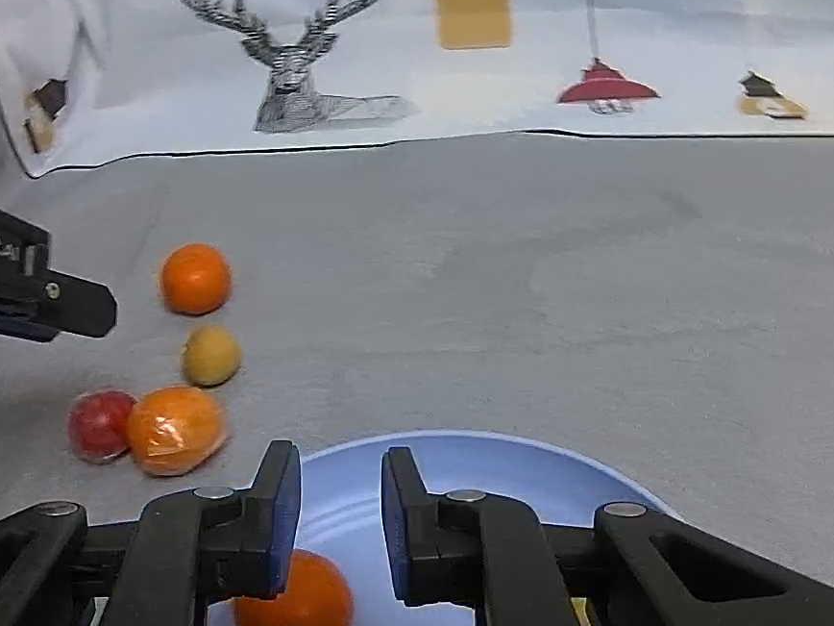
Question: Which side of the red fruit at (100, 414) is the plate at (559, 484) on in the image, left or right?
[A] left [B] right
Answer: [B] right

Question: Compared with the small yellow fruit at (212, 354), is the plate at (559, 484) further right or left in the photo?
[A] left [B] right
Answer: [B] right

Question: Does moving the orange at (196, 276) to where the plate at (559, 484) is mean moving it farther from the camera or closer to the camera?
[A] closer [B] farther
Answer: [A] closer

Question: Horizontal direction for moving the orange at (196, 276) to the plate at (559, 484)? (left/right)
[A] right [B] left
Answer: [A] right

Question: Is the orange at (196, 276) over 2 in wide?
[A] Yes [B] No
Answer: [B] No

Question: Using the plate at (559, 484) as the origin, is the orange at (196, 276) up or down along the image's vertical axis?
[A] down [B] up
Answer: [B] up

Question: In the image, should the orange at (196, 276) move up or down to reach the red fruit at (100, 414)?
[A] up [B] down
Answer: [B] down

